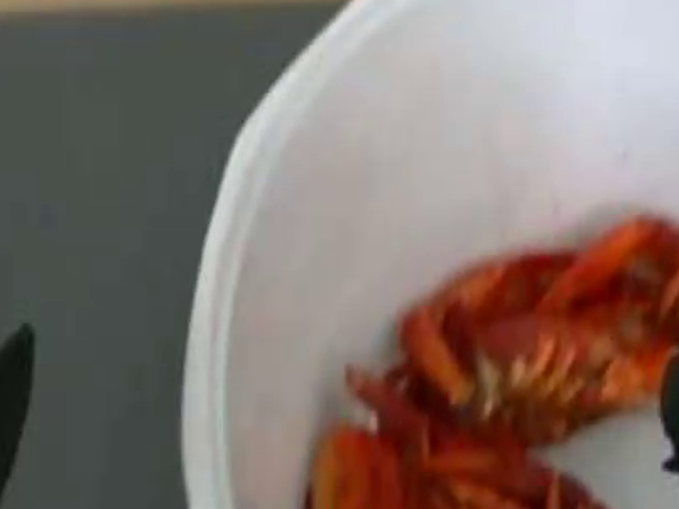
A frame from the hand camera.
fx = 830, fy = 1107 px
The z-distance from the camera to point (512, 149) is 24.6 cm.
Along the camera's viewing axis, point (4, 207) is 30.9 cm out.
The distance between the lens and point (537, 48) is 24.0 cm.
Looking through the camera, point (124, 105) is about 34.5 cm away.
